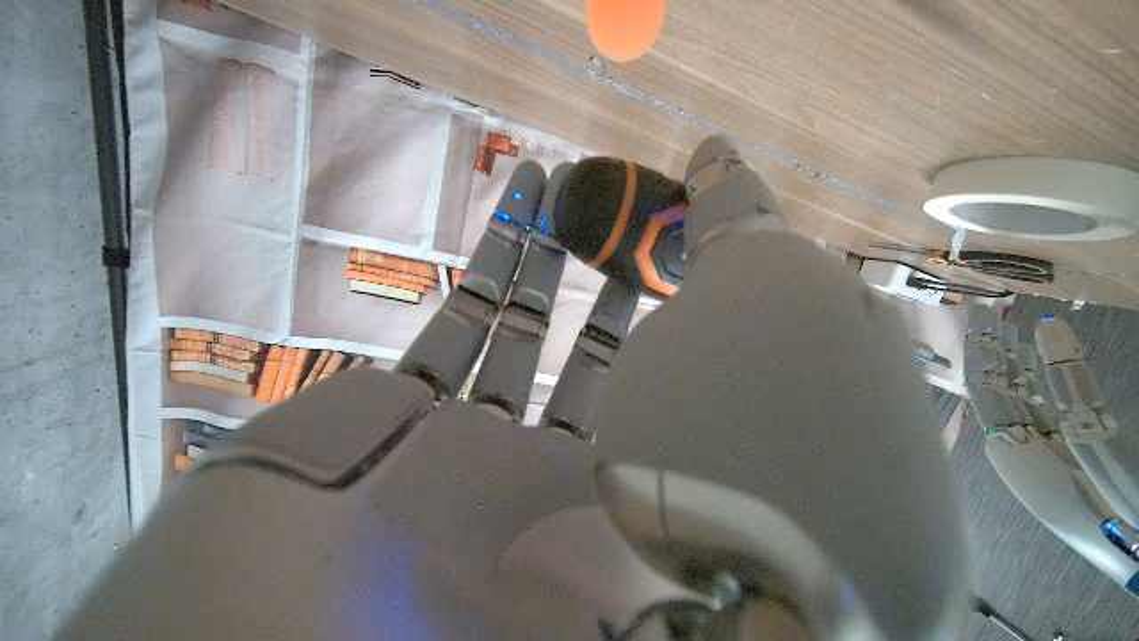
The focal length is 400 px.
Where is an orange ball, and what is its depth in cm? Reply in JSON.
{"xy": [634, 25], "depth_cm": 20.6}
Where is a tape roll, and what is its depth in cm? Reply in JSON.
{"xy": [1042, 198], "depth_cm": 26.2}
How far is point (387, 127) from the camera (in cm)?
55.4
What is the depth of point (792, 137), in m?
0.350
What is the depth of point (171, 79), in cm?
49.9
